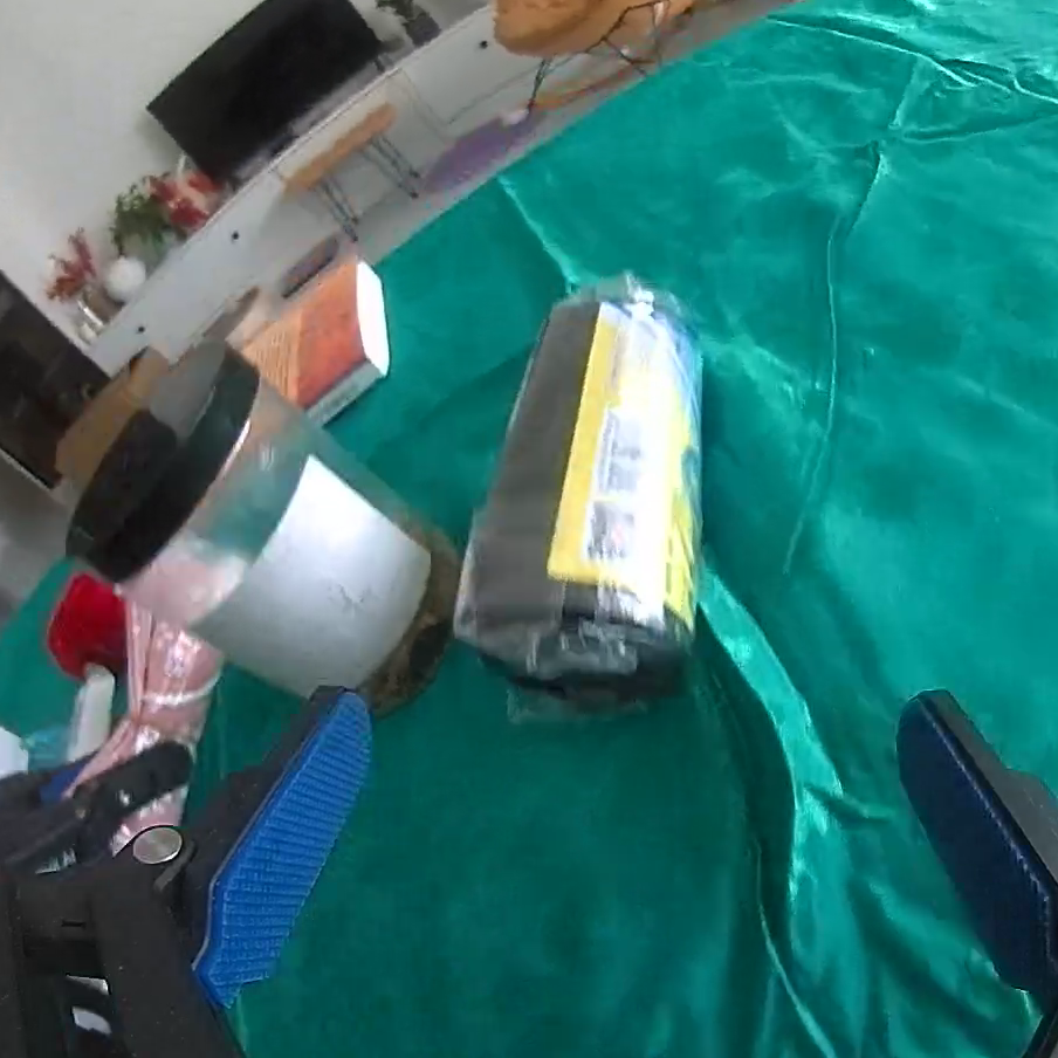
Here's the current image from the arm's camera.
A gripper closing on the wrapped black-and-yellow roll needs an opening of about 5.6 centimeters.
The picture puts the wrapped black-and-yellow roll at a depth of 17.4 centimeters.
